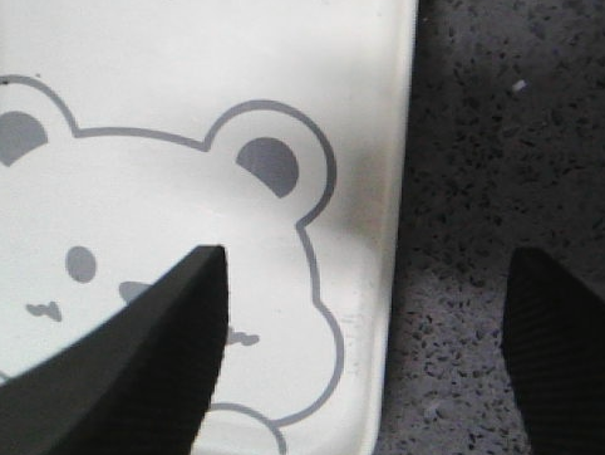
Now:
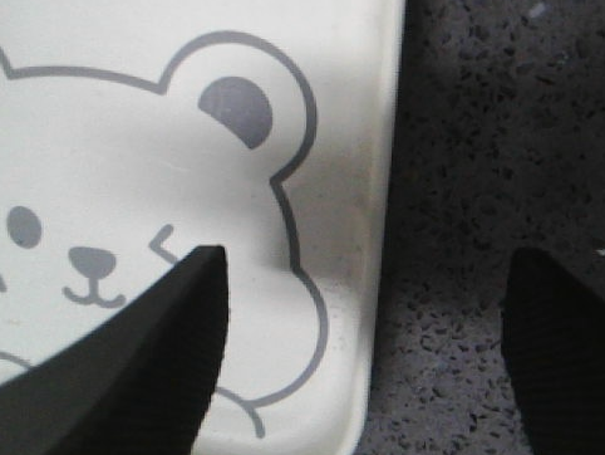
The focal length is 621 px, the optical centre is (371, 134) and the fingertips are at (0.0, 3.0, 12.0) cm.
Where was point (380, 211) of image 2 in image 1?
[391, 247]
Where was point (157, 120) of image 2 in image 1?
[200, 173]
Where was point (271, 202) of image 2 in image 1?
[296, 244]
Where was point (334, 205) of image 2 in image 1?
[350, 247]
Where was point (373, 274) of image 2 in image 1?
[384, 307]
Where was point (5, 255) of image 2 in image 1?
[63, 289]
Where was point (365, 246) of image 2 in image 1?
[377, 283]
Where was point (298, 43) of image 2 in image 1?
[319, 110]
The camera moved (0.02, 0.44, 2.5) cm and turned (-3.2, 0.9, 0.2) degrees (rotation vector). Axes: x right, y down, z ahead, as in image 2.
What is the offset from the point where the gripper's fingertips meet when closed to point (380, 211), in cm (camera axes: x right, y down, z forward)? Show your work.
Same point in image 1: (391, 247)
Lens distortion: small
Corrected for the turn = (391, 247) rotated by (3.2, -0.9, -0.2) degrees = (381, 211)
Shift in x = 381 − 380 = 1 px, too small to triangulate
Estimated depth ≈ 14.0 cm
Right of the camera = (x − centre x) × depth / focal length = (380 − 371) × 14.0 / 621 = 0.2 cm
Down from the camera = (y − centre y) × depth / focal length = (211 − 134) × 14.0 / 621 = 1.7 cm
From the fingertips = (right, down, depth) − fingertips = (0.2, 1.7, 14.0) − (0.0, 3.0, 12.0) = (0.2, -1.3, 2.0) cm
Between the fingers? no
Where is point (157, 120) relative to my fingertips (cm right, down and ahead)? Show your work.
Same point in image 1: (200, 173)
Lens distortion: small
Corrected for the turn = (200, 173) rotated by (3.2, -0.9, -0.2) degrees = (190, 139)
Shift in x = 190 − 157 = 33 px
Pixels from centre = 190 − 371 = -181 px
Depth = (focal length × move right − pixels from centre × move ahead) / shift = (621 × 0.02 − (-181) × 2.5) / 33 = (12.42 − (-452.5)) / 33 = 464.92 / 33 = 14.1 cm
Right of the camera = (x − centre x) × depth / focal length = (157 − 371) × 14.1 / 621 = -4.9 cm
Down from the camera = (y − centre y) × depth / focal length = (120 − 134) × 14.1 / 621 = -0.3 cm
From the fingertips = (right, down, depth) − fingertips = (-4.9, -0.3, 14.1) − (0.0, 3.0, 12.0) = (-4.9, -3.3, 2.1) cm
Between the fingers? no
